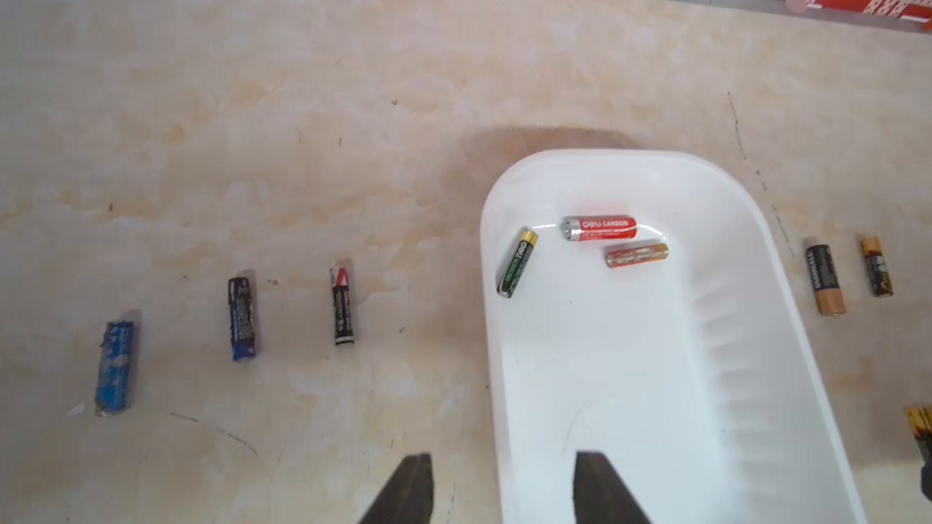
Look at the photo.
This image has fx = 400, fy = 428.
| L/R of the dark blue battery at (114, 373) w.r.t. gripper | Left |
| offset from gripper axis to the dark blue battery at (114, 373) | Left by 0.190 m, then down by 0.051 m |
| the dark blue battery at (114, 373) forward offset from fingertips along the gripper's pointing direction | 0.087 m |
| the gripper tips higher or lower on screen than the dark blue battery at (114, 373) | Lower |
